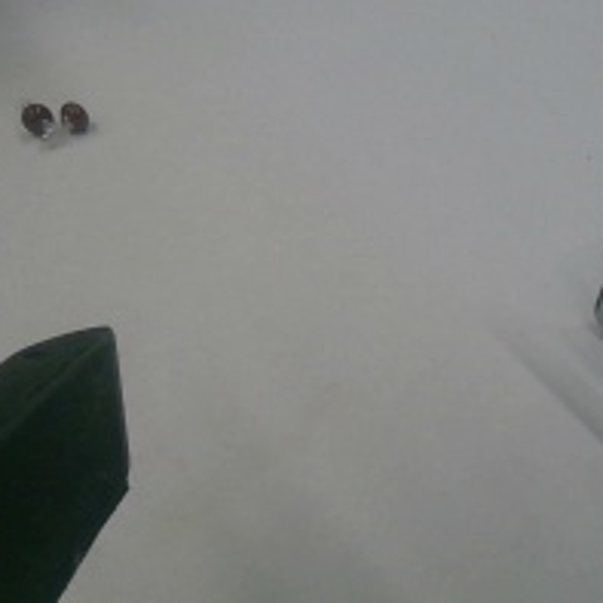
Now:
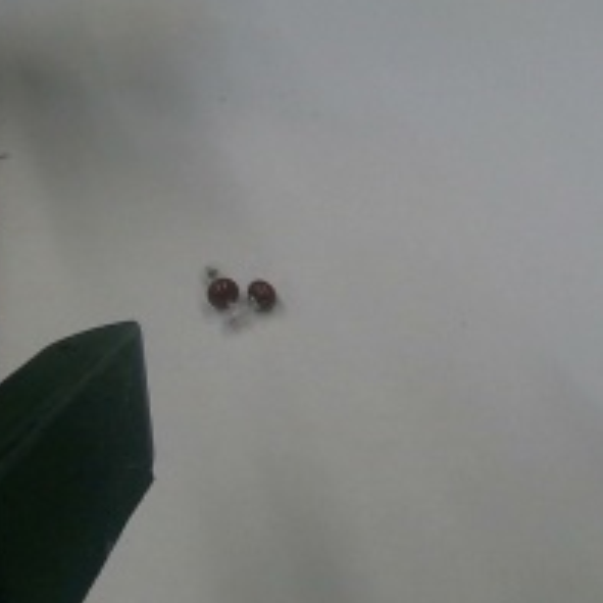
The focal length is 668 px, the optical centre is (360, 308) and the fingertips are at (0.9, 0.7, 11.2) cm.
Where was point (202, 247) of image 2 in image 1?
[15, 90]
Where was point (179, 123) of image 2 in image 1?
out of view
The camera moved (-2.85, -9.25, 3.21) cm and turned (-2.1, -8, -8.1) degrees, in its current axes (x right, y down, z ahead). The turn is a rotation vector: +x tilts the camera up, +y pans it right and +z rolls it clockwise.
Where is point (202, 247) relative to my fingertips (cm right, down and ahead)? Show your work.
Match in image 1: (15, 90)
Lens distortion: small
With the camera's turn undone = (15, 90) rotated by (2.1, 8, 8.1) degrees = (155, 37)
Shift in y = 37 − 247 = -210 px
Pixels from centre = 37 − 308 = -271 px
Depth = (focal length × move down − pixels from centre × move ahead) ÷ shift = (668 × (-9.25) − (-271) × 3.21) ÷ (-210) = (-6179 − (-869.91)) ÷ (-210) = -5309.09 ÷ (-210) = 25.3 cm
Right of the camera = (x − centre x) × depth ÷ focal length = (202 − 360) × 25.3 ÷ 668 = -6.0 cm
Down from the camera = (y − centre y) × depth ÷ focal length = (247 − 308) × 25.3 ÷ 668 = -2.3 cm
Offset = (right, down, depth) − fingertips = (-6.0, -2.3, 25.3) − (0.9, 0.7, 11.2) = (-6.9, -3.0, 14.1) cm
Between the fingers? no
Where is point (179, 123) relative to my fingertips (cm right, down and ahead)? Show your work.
Match in image 1: out of view, so can't triangulate
Depth by eye ≈ 31.3 cm
Right of the camera = (x − centre x) × depth ÷ focal length = (179 − 360) × 31.3 ÷ 668 = -8.5 cm
Down from the camera = (y − centre y) × depth ÷ focal length = (123 − 308) × 31.3 ÷ 668 = -8.7 cm
Offset = (right, down, depth) − fingertips = (-8.5, -8.7, 31.3) − (0.9, 0.7, 11.2) = (-9.4, -9.4, 20.1) cm
Between the fingers? no
